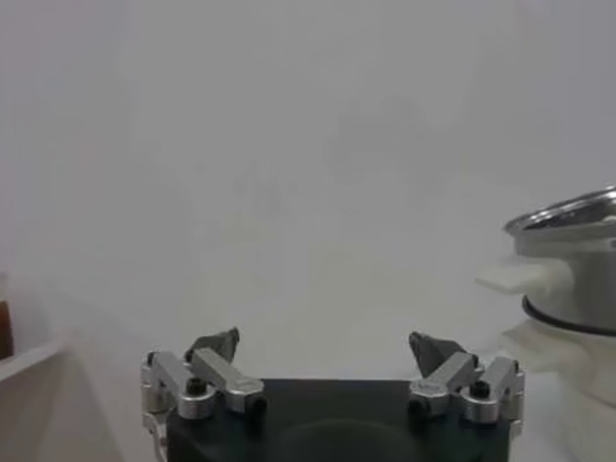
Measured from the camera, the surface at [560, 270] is 29.8 cm away.
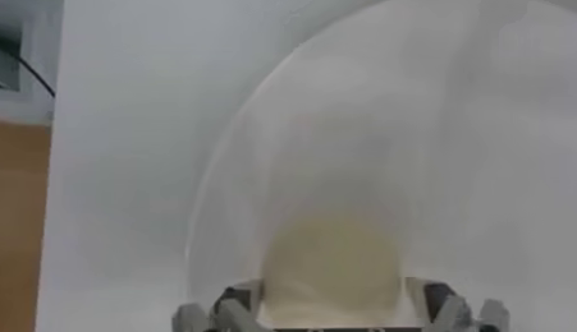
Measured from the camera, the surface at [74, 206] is 24.4 cm away.
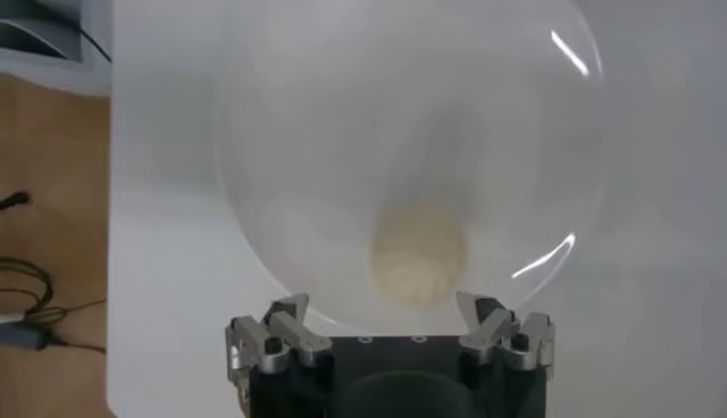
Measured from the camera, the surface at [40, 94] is 97.5 cm away.
